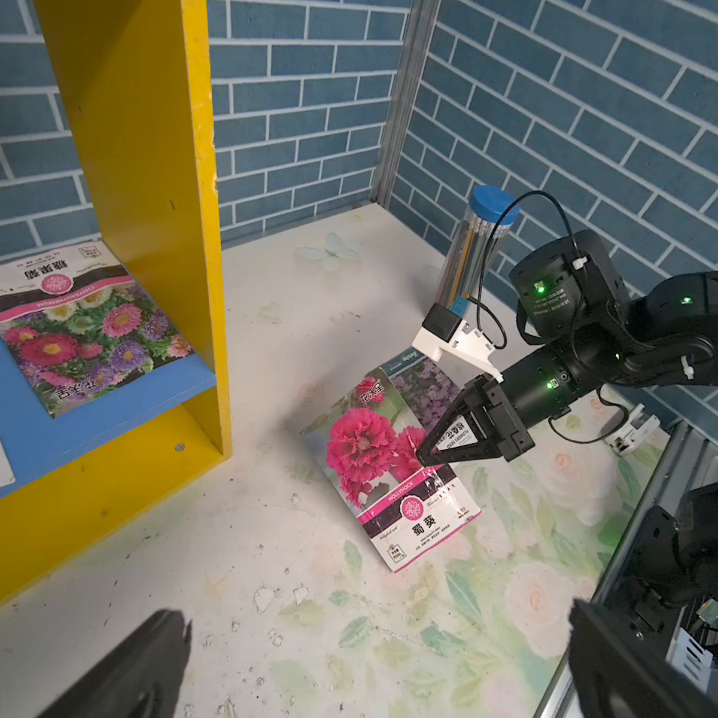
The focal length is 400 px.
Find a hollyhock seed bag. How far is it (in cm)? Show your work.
Pixel: (410, 504)
Endpoints: (358, 383), (458, 529)
Apparent size = √((458 − 358)² + (529 − 383)²) = 177 px
True size ≈ 17.5 cm
Depth = focal length × true size / apparent size = 400 × 17.5 / 177 = 39.5 cm
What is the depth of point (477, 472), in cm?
52.5
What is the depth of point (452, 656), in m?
0.40
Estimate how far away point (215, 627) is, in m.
0.36
